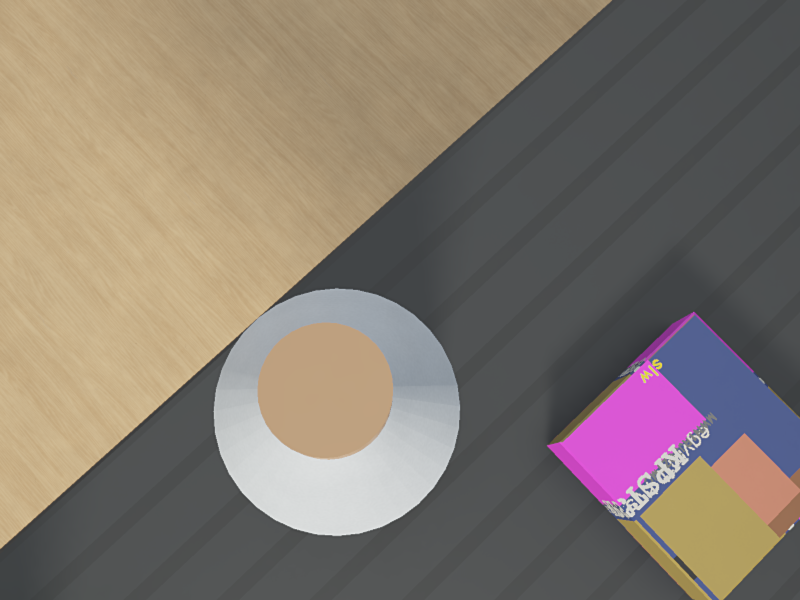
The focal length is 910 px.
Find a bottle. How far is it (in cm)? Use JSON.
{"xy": [336, 412], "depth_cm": 20.0}
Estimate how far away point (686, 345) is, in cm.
34.9
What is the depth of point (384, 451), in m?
0.224
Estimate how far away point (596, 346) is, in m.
0.377
